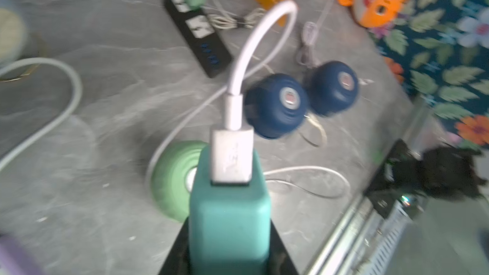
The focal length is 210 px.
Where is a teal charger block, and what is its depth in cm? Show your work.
Location: (230, 211)
Edge pixels: (189, 218), (269, 220)
Span in the image = √((269 - 189)² + (220 - 218)²) = 80 px
Real span ≈ 2.5 cm
Distance = focal length · real span / span in the image = 210 · 2.5 / 80 = 6.6 cm
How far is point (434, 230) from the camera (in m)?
0.499
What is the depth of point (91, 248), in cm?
25.6
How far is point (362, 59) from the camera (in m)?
0.577
